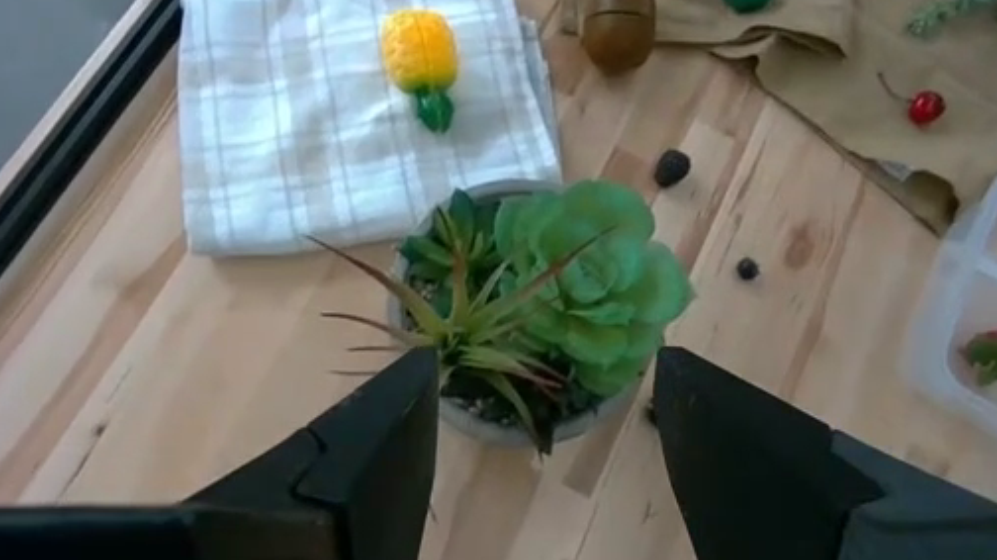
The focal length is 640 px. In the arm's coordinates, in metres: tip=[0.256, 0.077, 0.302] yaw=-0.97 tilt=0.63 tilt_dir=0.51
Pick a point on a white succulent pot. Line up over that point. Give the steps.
White succulent pot: pixel (503, 434)
Going straight down, the gripper lands at: (495, 426)
Offset right in the picture: about 0.004 m
Offset up in the picture: about -0.004 m
Picture right, in the arm's axes = (cos(yaw), sin(yaw)) = (cos(-0.97), sin(-0.97)) = (0.565, -0.825)
Picture up, in the arm's axes = (-sin(yaw), cos(yaw)) = (0.825, 0.565)
Move = offset right * picture right + offset up * picture up = 0.004 * (0.565, -0.825) + (-0.004) * (0.825, 0.565) = (-0.001, -0.006) m
New position = tip + move = (0.256, 0.077) + (-0.001, -0.006) = (0.255, 0.071) m
Distance to move = sqrt((-0.001)^2 + (-0.006)^2) = 0.006 m
Already lined up (within 0.02 m)? 0.006 < 0.02, so yes
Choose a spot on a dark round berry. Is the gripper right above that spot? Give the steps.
Dark round berry: pixel (675, 161)
Going straight down, the gripper lands at: (495, 426)
Offset right in the picture: about 0.132 m
Offset up in the picture: about 0.185 m
Picture right, in the arm's axes = (cos(yaw), sin(yaw)) = (cos(-0.97), sin(-0.97)) = (0.565, -0.825)
Picture up, in the arm's axes = (-sin(yaw), cos(yaw)) = (0.825, 0.565)
Move = offset right * picture right + offset up * picture up = 0.132 * (0.565, -0.825) + 0.185 * (0.825, 0.565) = (0.227, -0.004) m
New position = tip + move = (0.256, 0.077) + (0.227, -0.004) = (0.483, 0.073) m
Distance to move = sqrt(0.227^2 + (-0.004)^2) = 0.227 m
Lined up (within 0.02 m)? 0.227 >= 0.02, so no
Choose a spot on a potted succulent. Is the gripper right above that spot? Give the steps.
Potted succulent: pixel (533, 281)
Going straight down, the gripper lands at: (495, 426)
Offset right in the picture: about 0.012 m
Offset up in the picture: about 0.055 m
Picture right, in the arm's axes = (cos(yaw), sin(yaw)) = (cos(-0.97), sin(-0.97)) = (0.565, -0.825)
Picture up, in the arm's axes = (-sin(yaw), cos(yaw)) = (0.825, 0.565)
Move = offset right * picture right + offset up * picture up = 0.012 * (0.565, -0.825) + 0.055 * (0.825, 0.565) = (0.052, 0.021) m
New position = tip + move = (0.256, 0.077) + (0.052, 0.021) = (0.308, 0.098) m
Distance to move = sqrt(0.052^2 + 0.021^2) = 0.056 m
Lined up (within 0.02 m)? 0.056 >= 0.02, so no
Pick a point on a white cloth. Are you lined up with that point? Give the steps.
White cloth: pixel (313, 161)
Going straight down, the gripper lands at: (495, 426)
Offset right in the picture: about -0.116 m
Offset up in the picture: about 0.175 m
Picture right, in the arm's axes = (cos(yaw), sin(yaw)) = (cos(-0.97), sin(-0.97)) = (0.565, -0.825)
Picture up, in the arm's axes = (-sin(yaw), cos(yaw)) = (0.825, 0.565)
Move = offset right * picture right + offset up * picture up = -0.116 * (0.565, -0.825) + 0.175 * (0.825, 0.565) = (0.079, 0.195) m
New position = tip + move = (0.256, 0.077) + (0.079, 0.195) = (0.335, 0.272) m
Distance to move = sqrt(0.079^2 + 0.195^2) = 0.210 m
Lined up (within 0.02 m)? 0.210 >= 0.02, so no
